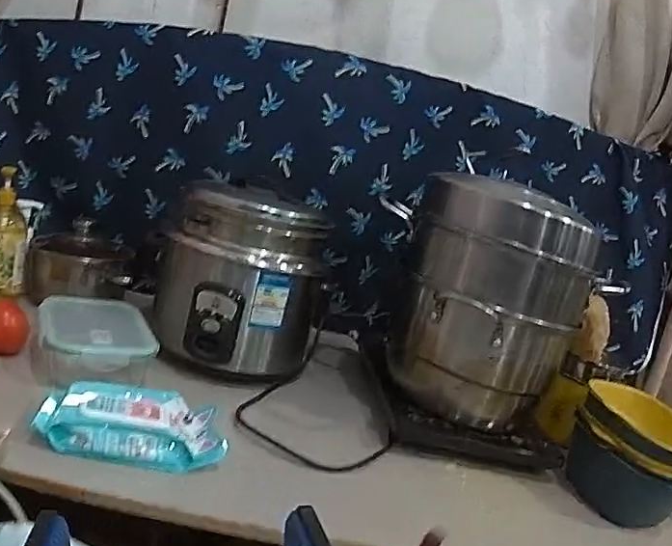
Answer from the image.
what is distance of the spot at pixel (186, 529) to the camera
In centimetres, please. 53.3 cm
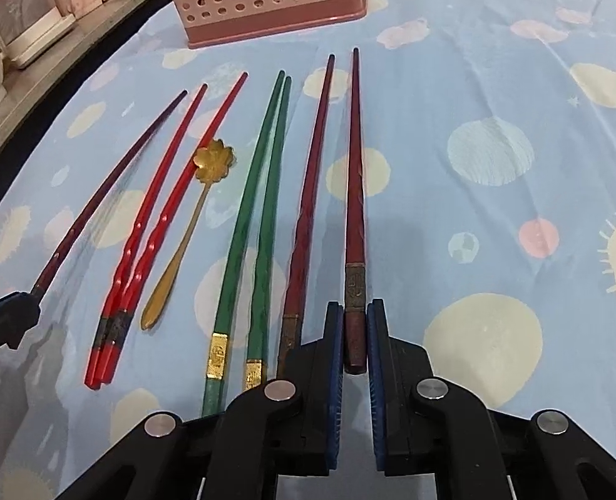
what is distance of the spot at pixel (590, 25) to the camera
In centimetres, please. 22.4 cm
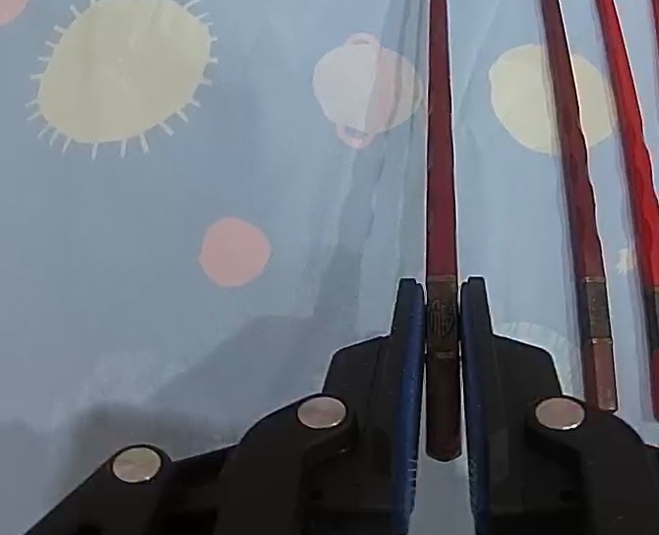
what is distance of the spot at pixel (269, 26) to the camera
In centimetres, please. 19.4 cm
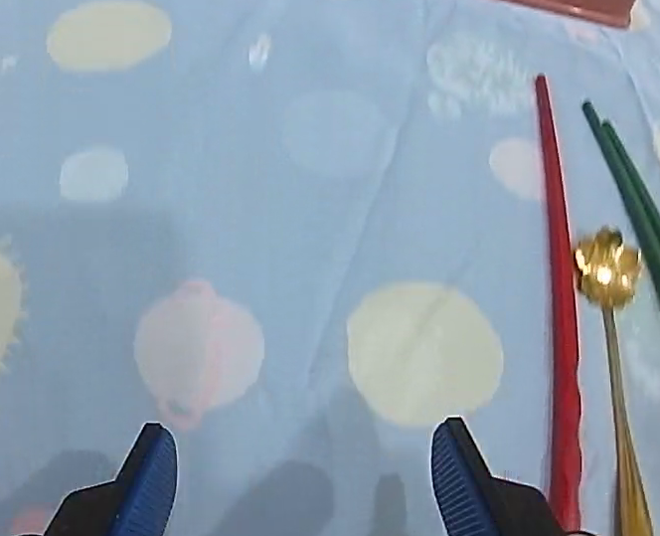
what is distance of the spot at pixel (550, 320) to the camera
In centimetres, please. 18.6 cm
